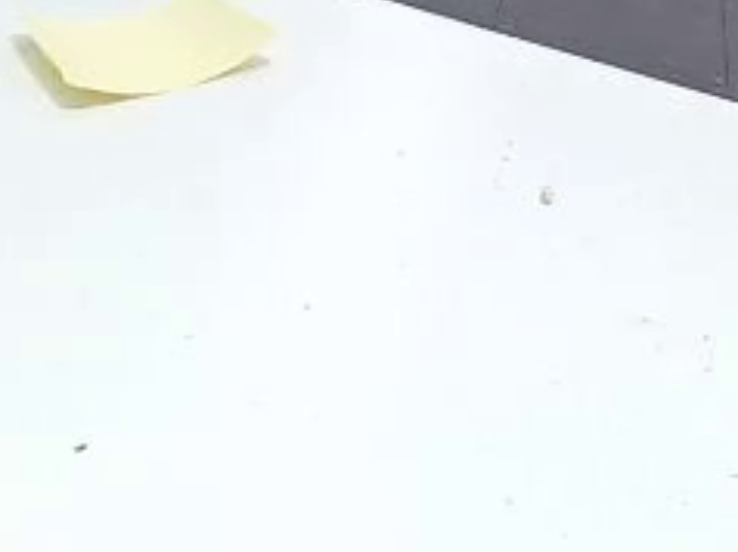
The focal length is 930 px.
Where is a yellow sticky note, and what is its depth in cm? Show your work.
Location: (147, 44)
Endpoints: (55, 67), (261, 22)
Size in pixels = sqrt((261 - 55)^2 + (67 - 22)^2) = 211 px
True size: about 8.5 cm
Depth = focal length * true size / size in pixels = 930 * 8.5 / 211 = 37.5 cm
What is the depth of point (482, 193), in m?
0.334
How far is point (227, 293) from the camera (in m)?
0.275
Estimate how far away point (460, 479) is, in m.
0.239
